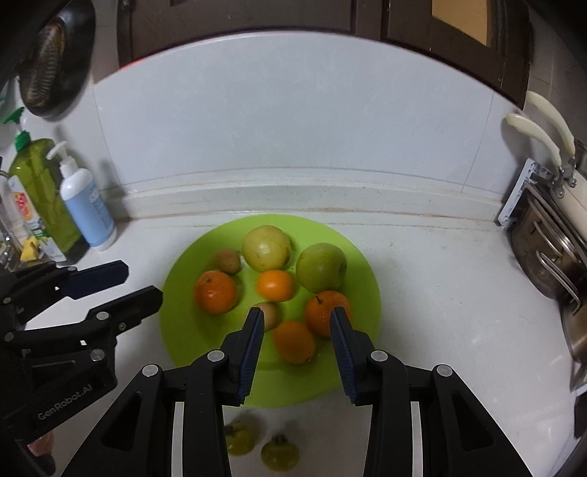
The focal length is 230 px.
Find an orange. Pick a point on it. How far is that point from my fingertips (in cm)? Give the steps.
Where the fingertips would meet: at (298, 314), depth ≈ 12.9 cm
Orange: at (215, 292), depth ≈ 19.0 cm
Forward = object depth − fingertip depth = 19.0 − 12.9 = 6.1 cm
Right of the fingertips ≈ -7.3 cm
Down from the fingertips ≈ -0.1 cm
Distance = √(forward² + right² + down²) = √(6.1² + (-7.3)² + (-0.1)²) = 9.5 cm
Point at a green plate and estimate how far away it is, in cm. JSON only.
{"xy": [190, 333], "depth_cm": 18.3}
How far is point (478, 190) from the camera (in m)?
0.309
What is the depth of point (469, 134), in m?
0.235
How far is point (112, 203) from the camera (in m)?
0.290
